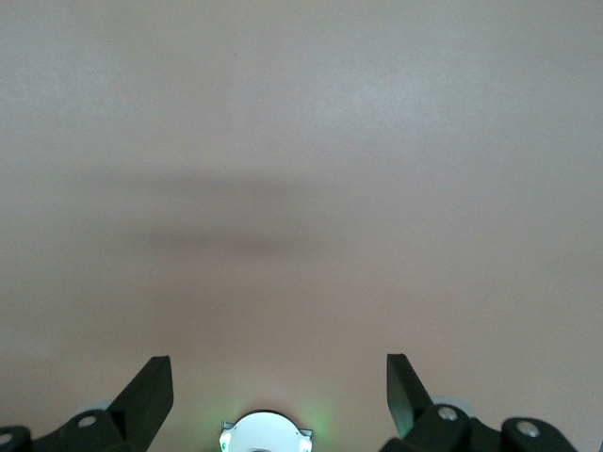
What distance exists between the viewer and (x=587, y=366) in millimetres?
689

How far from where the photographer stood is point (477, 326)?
2.222 ft

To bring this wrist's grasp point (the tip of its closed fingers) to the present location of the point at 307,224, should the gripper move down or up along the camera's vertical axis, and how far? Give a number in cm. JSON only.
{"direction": "up", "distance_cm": 6.5}

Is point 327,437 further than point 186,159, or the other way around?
point 327,437

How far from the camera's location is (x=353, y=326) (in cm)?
68.8

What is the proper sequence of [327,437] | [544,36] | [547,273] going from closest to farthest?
1. [544,36]
2. [547,273]
3. [327,437]

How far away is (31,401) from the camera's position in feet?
2.515

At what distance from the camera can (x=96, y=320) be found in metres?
0.709

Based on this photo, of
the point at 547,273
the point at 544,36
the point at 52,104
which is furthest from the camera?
the point at 547,273

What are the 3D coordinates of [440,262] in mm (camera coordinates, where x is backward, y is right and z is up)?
(-647, 243, -62)

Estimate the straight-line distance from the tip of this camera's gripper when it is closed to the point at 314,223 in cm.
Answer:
48.0

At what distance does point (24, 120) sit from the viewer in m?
0.611

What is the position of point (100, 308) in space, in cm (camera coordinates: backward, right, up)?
(-70.2, -39.5, -15.7)

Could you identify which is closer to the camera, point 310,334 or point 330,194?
point 330,194

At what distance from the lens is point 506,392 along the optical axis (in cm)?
71.3

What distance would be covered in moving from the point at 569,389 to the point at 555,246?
0.303 m

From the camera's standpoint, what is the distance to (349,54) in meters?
0.565

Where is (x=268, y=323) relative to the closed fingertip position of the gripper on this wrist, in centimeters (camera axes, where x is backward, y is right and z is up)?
(-53.1, -5.6, -12.3)

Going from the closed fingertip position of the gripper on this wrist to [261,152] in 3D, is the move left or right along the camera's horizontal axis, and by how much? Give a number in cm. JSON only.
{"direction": "left", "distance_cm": 6.0}

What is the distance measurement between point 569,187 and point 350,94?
397mm

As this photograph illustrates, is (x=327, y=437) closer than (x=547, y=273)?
No

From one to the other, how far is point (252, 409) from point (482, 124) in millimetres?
691

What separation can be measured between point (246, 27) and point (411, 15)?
25.2cm

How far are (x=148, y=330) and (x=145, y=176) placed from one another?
0.991 feet

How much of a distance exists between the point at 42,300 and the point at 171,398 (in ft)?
2.342

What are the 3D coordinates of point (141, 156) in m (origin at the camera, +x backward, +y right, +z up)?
(-0.621, -0.277, 0.121)

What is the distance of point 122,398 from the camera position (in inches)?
4.56
